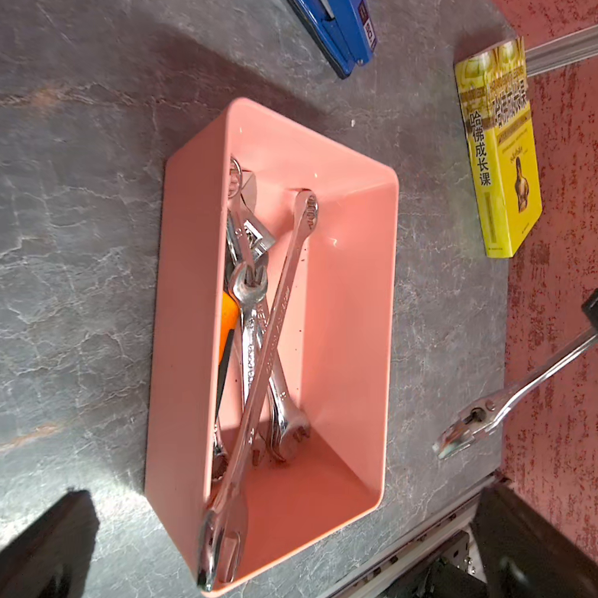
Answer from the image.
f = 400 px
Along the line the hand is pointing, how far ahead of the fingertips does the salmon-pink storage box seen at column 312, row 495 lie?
around 5.1 inches
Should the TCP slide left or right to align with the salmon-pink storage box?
right
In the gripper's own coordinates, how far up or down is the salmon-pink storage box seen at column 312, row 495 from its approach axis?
down 6.7 inches
